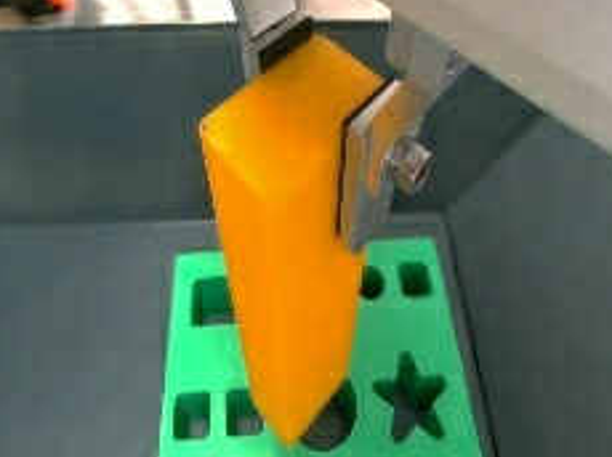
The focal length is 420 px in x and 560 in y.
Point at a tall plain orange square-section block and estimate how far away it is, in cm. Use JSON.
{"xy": [272, 150], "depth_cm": 12.2}
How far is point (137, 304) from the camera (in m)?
0.401
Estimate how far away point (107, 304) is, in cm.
40.1
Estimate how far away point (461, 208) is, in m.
0.431
